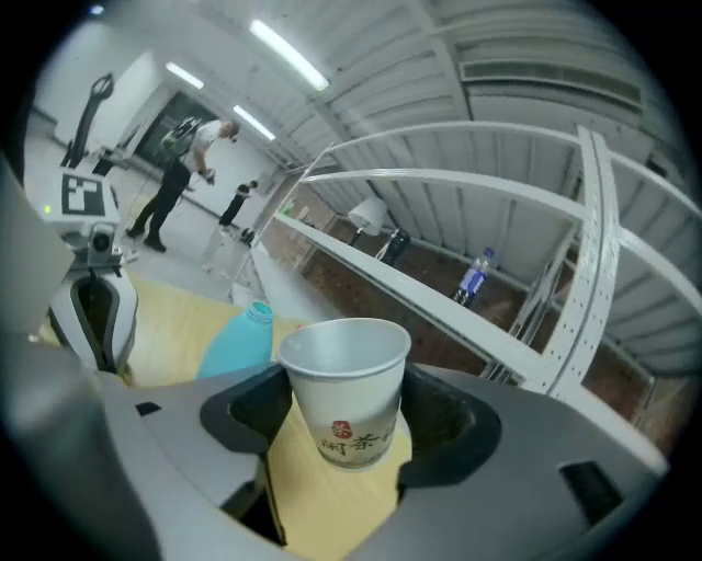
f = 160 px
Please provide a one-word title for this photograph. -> Robotics
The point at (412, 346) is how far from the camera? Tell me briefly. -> The point at (412, 346) sits 36.8 in from the camera.
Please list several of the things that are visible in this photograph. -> Cup, bottles, shelving, people, ceiling lights, grippers
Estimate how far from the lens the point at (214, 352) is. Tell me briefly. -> Seen from the camera, the point at (214, 352) lies at a depth of 5.2 in.
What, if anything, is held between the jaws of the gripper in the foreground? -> A paper cup
